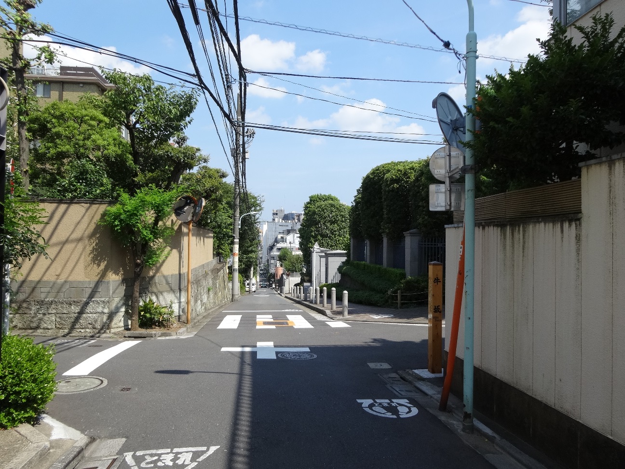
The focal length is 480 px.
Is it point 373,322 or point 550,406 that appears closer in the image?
point 550,406

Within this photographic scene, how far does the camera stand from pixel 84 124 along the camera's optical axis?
21.4m

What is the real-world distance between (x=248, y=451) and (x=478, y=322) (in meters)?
3.44

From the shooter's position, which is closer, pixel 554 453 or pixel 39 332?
pixel 554 453

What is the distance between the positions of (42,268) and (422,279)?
1397 cm

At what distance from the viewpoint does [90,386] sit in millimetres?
7426

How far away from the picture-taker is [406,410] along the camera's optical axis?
6492 mm

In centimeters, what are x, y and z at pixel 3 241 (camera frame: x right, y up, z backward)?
(-324, -8, -503)

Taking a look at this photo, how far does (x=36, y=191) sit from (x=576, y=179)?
1494 cm

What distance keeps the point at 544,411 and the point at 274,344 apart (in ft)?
23.4

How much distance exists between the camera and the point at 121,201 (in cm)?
1176

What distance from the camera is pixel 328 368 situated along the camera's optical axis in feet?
29.2

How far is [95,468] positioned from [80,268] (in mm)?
8154

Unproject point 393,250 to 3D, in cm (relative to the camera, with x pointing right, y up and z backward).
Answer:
(435, -86, -2567)

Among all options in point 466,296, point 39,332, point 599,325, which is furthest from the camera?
point 39,332

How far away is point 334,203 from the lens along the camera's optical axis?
179 feet

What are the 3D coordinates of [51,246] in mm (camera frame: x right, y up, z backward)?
(-6310, -285, -11594)

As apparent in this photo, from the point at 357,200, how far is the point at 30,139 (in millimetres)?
18551

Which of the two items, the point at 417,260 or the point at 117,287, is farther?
the point at 417,260

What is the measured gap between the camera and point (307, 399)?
6.88 metres

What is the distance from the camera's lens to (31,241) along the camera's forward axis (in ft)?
21.1

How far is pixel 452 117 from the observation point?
664 centimetres

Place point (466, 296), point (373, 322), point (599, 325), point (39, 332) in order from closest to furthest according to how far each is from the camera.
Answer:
1. point (599, 325)
2. point (466, 296)
3. point (39, 332)
4. point (373, 322)
